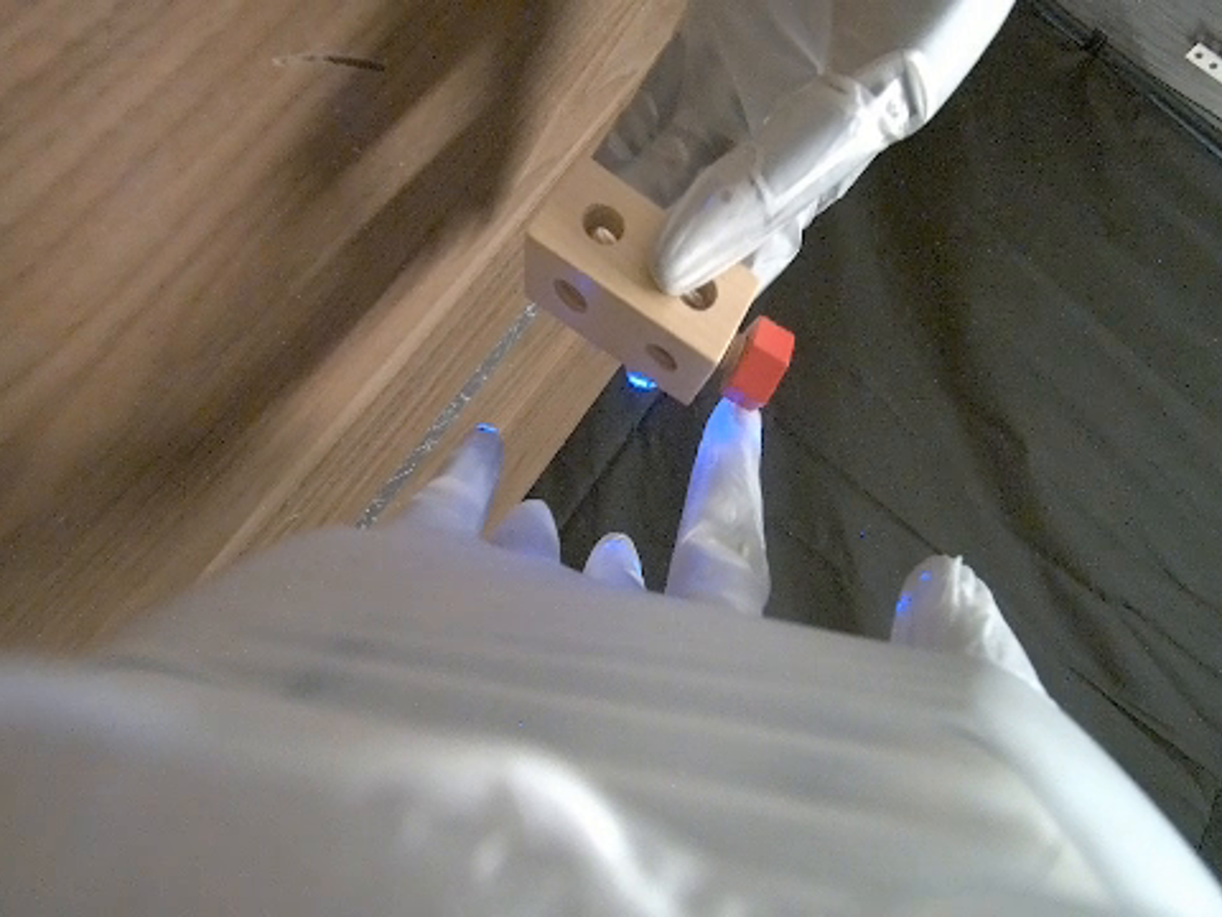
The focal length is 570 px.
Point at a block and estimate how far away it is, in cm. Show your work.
Location: (627, 276)
Edge pixels: (539, 214), (727, 346)
Size in pixels = sqrt((727 - 539)^2 + (346 - 214)^2) = 230 px
Real size: about 6.2 cm
Depth = focal length * real size / size in pixels = 570 * 6.2 / 230 = 15.4 cm
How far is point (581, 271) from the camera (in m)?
0.157
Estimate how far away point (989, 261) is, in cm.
75.7
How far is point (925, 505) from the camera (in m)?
0.656
